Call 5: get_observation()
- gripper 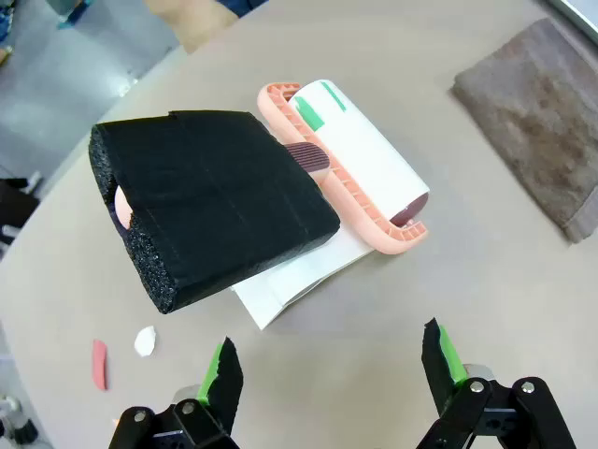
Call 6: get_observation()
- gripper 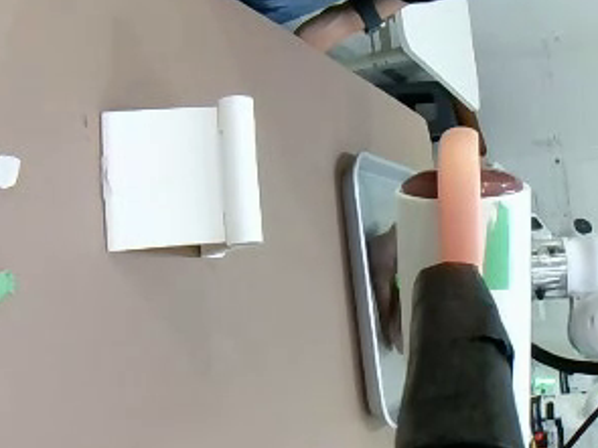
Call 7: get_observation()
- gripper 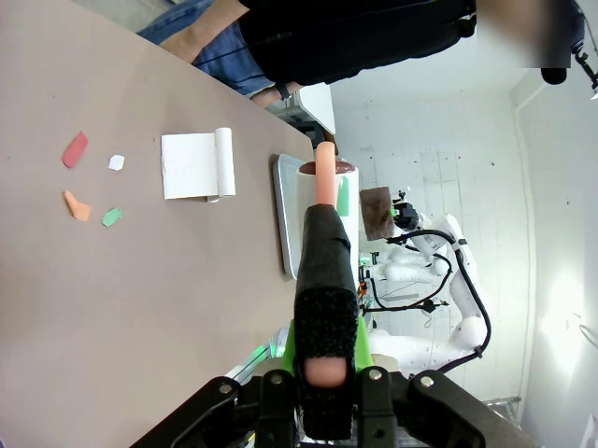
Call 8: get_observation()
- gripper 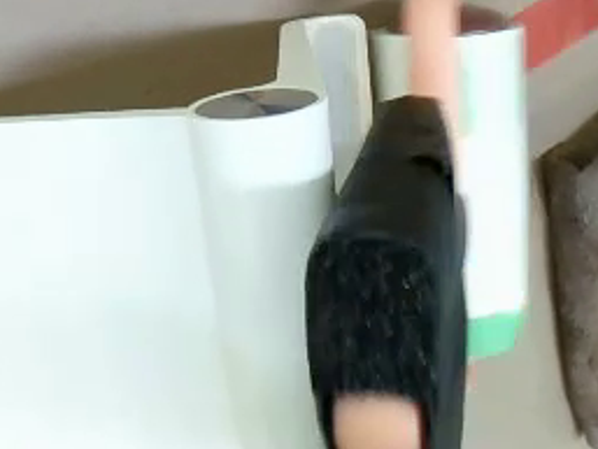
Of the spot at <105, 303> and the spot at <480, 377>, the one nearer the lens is the spot at <105, 303>.
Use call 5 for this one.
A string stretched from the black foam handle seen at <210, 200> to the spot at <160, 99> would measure 23.4cm.
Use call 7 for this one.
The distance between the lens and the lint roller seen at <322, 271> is 9.9cm.
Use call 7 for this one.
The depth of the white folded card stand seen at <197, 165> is 50.2cm.
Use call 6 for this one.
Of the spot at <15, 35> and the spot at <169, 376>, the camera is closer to the spot at <15, 35>.
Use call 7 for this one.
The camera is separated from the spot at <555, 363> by 259.9cm.
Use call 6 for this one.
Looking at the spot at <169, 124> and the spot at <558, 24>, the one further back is the spot at <558, 24>.
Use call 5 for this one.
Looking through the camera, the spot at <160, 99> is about 28.3cm away.
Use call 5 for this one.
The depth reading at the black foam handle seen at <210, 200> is 11.4cm.
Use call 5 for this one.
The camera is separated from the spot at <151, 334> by 25.4cm.
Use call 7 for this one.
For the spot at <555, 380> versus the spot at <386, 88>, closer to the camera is the spot at <555, 380>.
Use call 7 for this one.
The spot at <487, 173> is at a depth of 333.3cm.
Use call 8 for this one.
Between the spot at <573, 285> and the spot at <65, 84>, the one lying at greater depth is the spot at <573, 285>.
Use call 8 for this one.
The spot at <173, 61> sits 22.8cm from the camera.
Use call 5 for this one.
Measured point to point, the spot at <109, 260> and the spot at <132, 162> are 20.8cm apart.
